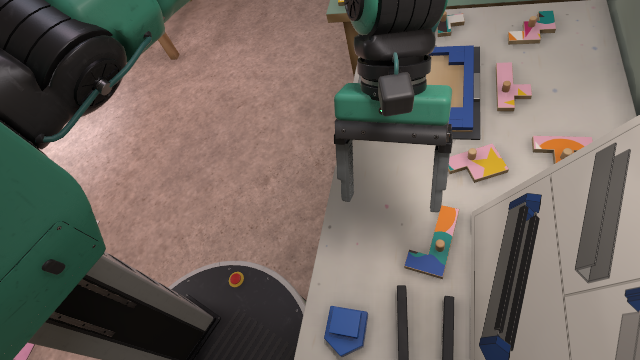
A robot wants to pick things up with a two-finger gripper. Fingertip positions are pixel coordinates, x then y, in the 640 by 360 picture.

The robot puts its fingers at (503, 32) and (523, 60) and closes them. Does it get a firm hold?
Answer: No

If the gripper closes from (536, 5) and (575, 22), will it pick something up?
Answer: No

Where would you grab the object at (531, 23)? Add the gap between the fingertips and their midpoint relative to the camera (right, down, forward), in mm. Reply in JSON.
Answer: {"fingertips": [[518, 20], [548, 36]], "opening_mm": 66, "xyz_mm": [384, -273, 710]}

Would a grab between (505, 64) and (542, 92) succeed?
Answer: No

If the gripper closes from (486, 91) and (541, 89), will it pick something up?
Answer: Yes

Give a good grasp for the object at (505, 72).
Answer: [[487, 74], [523, 103]]

